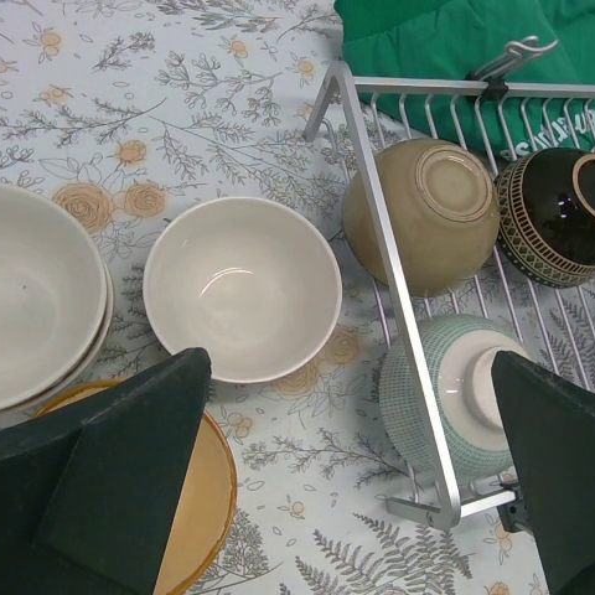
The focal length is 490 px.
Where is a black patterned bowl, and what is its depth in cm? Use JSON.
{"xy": [567, 198], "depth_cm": 33.9}
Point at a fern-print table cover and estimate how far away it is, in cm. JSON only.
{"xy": [129, 110], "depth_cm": 36.1}
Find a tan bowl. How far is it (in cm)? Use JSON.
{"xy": [206, 507], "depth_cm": 25.0}
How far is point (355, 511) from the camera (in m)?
0.331
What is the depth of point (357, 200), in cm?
32.0
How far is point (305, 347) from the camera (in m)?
0.298
